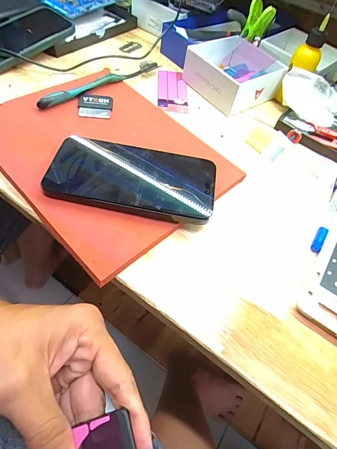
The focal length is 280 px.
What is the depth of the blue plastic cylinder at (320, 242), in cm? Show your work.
Opposite edges: (324, 227), (313, 252)
True span parallel to the image plane: about 2.7 cm
Apparent span = sqrt((324 - 313)^2 + (252 - 227)^2) = 27 px
Depth = focal length * true span / apparent span = 280 * 2.7 / 27 = 28.0 cm
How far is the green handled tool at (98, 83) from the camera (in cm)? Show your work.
Opposite edges: (36, 105), (157, 63)
True span parallel to the image plane: about 16.8 cm
Apparent span = sqrt((157 - 36)^2 + (105 - 63)^2) = 128 px
Depth = focal length * true span / apparent span = 280 * 16.8 / 128 = 36.8 cm
